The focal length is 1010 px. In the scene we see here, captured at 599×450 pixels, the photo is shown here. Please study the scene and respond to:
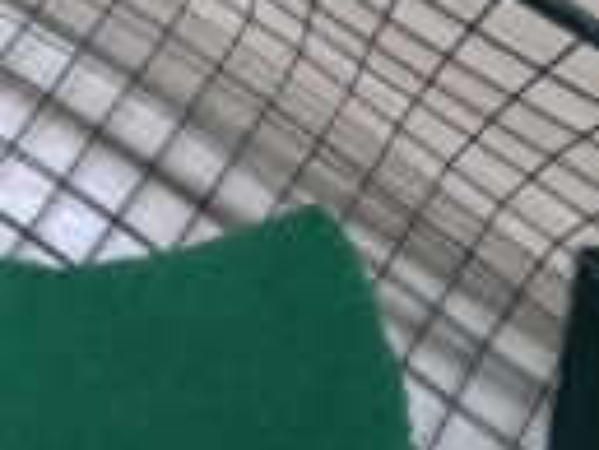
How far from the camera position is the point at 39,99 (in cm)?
20.6

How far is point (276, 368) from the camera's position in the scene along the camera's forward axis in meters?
0.171

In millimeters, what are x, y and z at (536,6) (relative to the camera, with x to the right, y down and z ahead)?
(32, -30, 146)

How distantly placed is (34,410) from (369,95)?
10.0cm

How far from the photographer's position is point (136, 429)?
0.540 feet

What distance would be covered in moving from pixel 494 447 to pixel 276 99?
0.270 ft

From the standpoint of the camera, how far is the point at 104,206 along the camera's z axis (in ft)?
0.665

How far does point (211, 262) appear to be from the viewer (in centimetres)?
17.5

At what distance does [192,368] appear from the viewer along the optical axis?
0.169 meters

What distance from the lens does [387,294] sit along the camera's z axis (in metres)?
0.208

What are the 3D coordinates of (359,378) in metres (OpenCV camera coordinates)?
(0.009, 0.026, 0.173)

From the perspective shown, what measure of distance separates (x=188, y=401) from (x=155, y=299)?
18 mm

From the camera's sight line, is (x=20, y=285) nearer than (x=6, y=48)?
Yes

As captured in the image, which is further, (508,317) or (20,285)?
(508,317)

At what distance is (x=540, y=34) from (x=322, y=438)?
0.362 feet

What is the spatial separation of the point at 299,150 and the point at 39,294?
2.70 inches

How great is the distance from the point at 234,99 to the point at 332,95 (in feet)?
0.068

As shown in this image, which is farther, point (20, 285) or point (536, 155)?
point (536, 155)

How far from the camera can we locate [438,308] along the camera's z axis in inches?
8.23

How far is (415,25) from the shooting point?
0.227m

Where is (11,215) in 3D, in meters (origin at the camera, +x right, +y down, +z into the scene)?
(-0.058, -0.002, 0.198)
